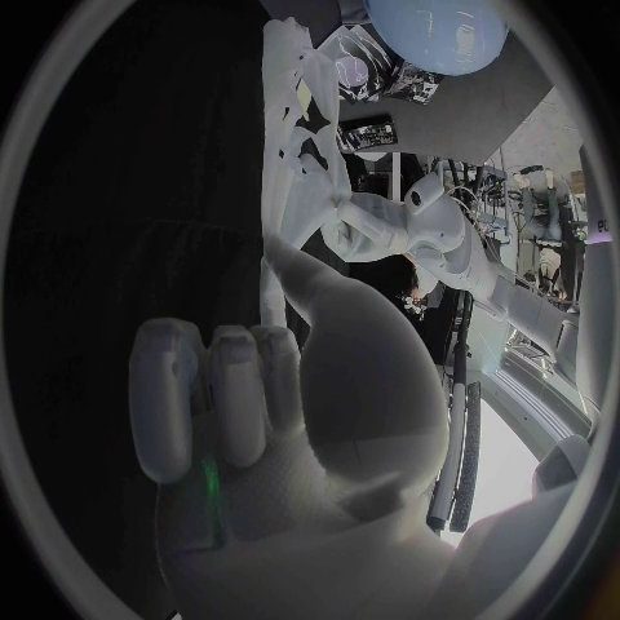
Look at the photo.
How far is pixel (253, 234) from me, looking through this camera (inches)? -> 25.3
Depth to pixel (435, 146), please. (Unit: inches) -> 15.7
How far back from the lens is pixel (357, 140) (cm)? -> 47.7
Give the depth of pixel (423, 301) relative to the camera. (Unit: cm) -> 171.2
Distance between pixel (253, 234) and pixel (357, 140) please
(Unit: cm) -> 47.6
